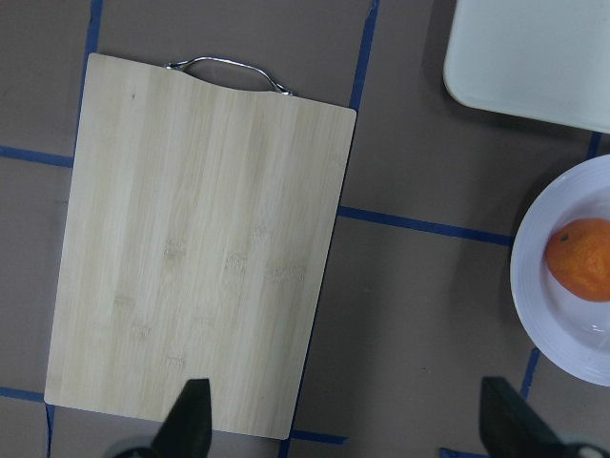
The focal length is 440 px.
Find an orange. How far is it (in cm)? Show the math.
Pixel: (577, 253)
Edge pixels: (577, 219), (577, 295)
Apparent size = 295 - 219 = 76 px
True size: about 7.1 cm
Distance = focal length * true size / apparent size = 440 * 7.1 / 76 = 41.1 cm
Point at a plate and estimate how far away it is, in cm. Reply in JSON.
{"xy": [568, 326], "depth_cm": 43.9}
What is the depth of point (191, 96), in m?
0.394
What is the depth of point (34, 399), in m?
0.436
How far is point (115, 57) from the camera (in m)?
0.386
